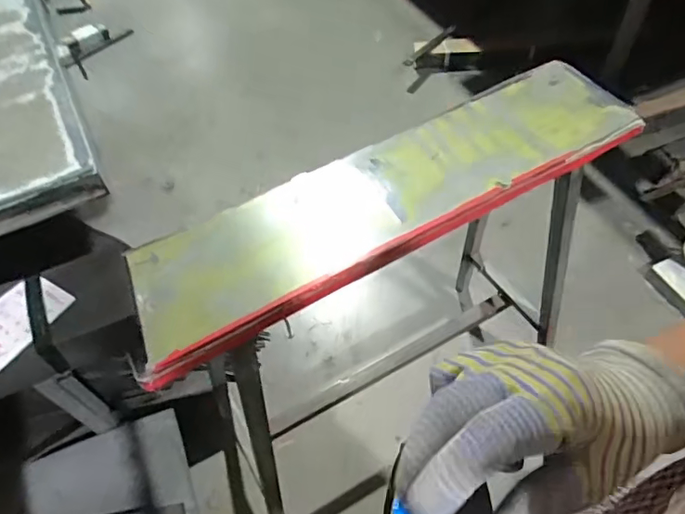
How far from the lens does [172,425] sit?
1.232 meters

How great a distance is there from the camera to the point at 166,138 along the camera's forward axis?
200.0cm

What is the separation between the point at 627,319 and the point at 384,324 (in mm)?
702

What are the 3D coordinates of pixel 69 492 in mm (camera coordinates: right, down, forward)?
(-595, 512, 1138)

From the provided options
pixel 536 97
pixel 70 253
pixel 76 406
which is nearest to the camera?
pixel 536 97

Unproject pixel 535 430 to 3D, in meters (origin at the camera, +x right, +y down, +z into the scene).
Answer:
(0.079, 0.071, 0.213)

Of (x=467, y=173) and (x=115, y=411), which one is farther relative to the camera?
(x=115, y=411)

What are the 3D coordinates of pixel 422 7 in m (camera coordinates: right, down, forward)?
(0.382, -1.187, 2.490)

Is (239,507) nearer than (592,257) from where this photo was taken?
Yes

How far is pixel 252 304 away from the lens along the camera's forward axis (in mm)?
681

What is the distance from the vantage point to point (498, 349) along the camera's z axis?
26.7 centimetres

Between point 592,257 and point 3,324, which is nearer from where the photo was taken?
point 3,324

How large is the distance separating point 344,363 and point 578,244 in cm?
85.7

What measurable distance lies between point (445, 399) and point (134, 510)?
113.4 cm

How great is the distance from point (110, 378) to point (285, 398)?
1.680 ft

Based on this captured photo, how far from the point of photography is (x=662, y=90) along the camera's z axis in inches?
77.06

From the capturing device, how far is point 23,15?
105.0cm

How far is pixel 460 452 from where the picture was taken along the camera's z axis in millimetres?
214

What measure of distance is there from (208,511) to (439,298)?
2.890 ft

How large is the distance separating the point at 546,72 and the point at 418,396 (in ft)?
3.069

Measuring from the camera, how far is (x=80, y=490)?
113.8 centimetres

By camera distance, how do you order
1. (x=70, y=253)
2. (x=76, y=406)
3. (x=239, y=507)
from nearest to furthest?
(x=76, y=406), (x=239, y=507), (x=70, y=253)

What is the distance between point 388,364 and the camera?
4.150 feet
